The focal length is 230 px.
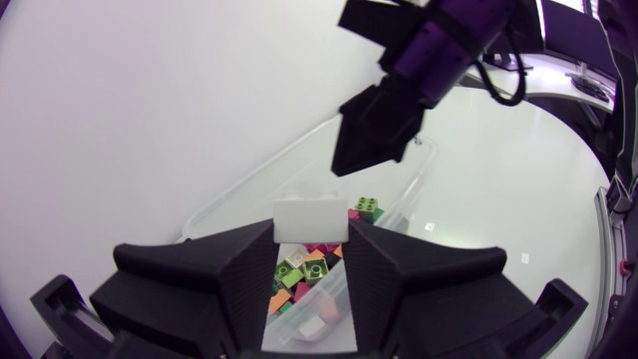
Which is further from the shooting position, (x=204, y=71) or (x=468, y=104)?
(x=468, y=104)

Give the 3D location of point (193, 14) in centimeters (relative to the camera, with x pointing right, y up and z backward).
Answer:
(-26.9, 34.4, -39.1)

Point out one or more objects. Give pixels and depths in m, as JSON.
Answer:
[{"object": "white brick", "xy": [310, 216], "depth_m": 0.097}]

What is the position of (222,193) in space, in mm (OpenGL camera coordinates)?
(-230, -83, -565)

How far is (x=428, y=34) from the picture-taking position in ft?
0.377

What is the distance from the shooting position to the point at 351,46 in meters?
0.815

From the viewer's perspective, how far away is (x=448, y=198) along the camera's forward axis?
0.373 meters

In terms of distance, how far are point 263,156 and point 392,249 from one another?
1.994ft

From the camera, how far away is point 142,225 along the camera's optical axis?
1.364ft

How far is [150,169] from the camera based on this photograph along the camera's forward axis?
417 mm

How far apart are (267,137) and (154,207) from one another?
1.204 ft

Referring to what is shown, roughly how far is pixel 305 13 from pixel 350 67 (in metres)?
0.299

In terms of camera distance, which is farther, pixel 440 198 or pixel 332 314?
pixel 440 198

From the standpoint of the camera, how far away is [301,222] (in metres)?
0.097

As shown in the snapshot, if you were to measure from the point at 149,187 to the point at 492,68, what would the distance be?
160.1cm

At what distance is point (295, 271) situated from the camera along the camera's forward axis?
309 mm

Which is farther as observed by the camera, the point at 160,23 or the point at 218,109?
the point at 218,109

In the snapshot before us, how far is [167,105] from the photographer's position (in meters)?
0.420
